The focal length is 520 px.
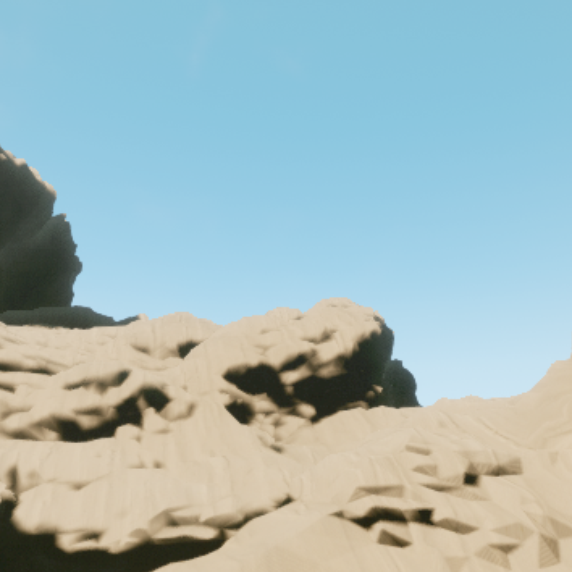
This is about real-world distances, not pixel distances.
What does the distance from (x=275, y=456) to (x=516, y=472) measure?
1043cm

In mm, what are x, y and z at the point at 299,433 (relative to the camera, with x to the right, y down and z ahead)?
(784, 9341, 31218)

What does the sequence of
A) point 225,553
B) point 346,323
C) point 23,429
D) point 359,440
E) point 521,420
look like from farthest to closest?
point 346,323 > point 359,440 > point 23,429 > point 521,420 > point 225,553

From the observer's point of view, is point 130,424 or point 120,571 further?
point 130,424

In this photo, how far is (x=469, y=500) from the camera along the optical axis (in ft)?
62.2

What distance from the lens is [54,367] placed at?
32687 mm

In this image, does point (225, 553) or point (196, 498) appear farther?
point (196, 498)

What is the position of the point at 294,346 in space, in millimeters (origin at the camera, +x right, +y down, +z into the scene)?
(506, 4431, 35456)

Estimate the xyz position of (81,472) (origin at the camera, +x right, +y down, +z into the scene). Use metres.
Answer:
(-9.58, 8.81, 22.53)

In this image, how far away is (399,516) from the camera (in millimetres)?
18248

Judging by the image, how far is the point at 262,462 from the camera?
2350cm

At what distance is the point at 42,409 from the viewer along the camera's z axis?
2726cm

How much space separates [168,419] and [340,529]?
14013 millimetres

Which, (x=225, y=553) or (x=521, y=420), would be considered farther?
(x=521, y=420)

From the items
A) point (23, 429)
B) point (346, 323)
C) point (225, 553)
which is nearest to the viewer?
point (225, 553)

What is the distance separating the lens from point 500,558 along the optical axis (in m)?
17.0

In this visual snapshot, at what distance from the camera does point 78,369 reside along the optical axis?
100ft

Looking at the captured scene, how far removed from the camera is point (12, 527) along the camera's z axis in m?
19.8

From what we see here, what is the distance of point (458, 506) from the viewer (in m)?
18.4

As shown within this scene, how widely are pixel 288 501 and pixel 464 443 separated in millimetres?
7707

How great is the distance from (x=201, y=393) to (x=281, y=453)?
22.9 feet

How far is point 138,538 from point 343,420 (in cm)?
1640

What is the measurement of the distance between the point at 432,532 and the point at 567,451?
6715 millimetres
